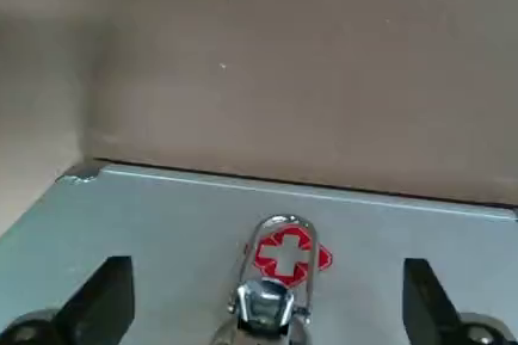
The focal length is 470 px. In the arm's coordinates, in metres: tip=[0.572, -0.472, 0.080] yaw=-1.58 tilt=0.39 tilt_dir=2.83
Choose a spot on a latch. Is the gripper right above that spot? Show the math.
Latch: pixel (269, 305)
Going straight down, the gripper lands at: (301, 137)
Offset right in the image ≈ 0.000 m
Offset up in the image ≈ -0.009 m
Image right, in the arm's axes = (cos(yaw), sin(yaw)) = (cos(-1.58), sin(-1.58)) = (-0.009, -1.000)
Image up, in the arm's axes = (-sin(yaw), cos(yaw)) = (1.000, -0.009)
Move = offset right × image right + offset up × image up = 0.000 × (-0.009, -1.000) + (-0.009) × (1.000, -0.009) = (-0.009, 0.000) m
New position = tip + move = (0.572, -0.472) + (-0.009, 0.000) = (0.563, -0.472) m
Length of the move = √((-0.009)² + 0.000²) = 0.009 m
Lined up (within 0.02 m)? 0.009 < 0.02, so yes
